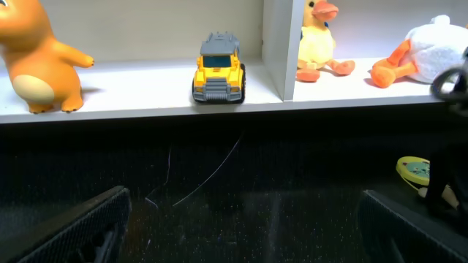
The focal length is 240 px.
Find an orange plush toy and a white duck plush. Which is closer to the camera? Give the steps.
Orange plush toy: at (41, 59), depth ≈ 25.2 cm
White duck plush: at (429, 51), depth ≈ 29.2 cm
Compare the depths: 25.2 < 29.2
Closer to the camera: orange plush toy
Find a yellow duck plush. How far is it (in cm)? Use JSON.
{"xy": [317, 44], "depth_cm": 34.0}
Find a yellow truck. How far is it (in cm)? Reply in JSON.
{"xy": [218, 84], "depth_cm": 26.5}
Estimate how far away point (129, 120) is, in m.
0.46
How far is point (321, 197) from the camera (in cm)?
29.6
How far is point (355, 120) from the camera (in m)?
0.45
